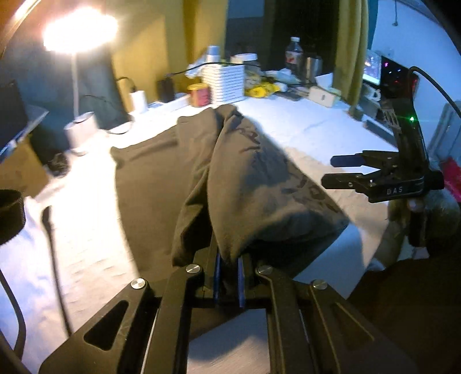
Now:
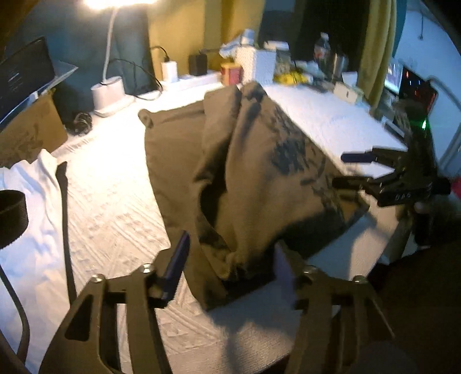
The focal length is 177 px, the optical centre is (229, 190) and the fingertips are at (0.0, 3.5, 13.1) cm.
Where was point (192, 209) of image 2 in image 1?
[165, 250]
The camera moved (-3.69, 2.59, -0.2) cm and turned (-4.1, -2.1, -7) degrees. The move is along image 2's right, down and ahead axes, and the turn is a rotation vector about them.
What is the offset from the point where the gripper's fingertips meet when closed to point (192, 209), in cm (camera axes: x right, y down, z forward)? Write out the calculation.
In image 1: (165, 250)
Lens distortion: too large to triangulate
Depth by eye ≈ 17.2 cm
Right of the camera = (x − centre x) × depth / focal length = (192 − 229) × 17.2 / 177 = -3.6 cm
Down from the camera = (y − centre y) × depth / focal length = (209 − 190) × 17.2 / 177 = 1.8 cm
From the fingertips = (right, down, depth) − fingertips = (-3.6, 1.8, 17.2) − (0.0, 3.5, 13.1) = (-3.6, -1.7, 4.1) cm
Is that point where the fingertips would close? no
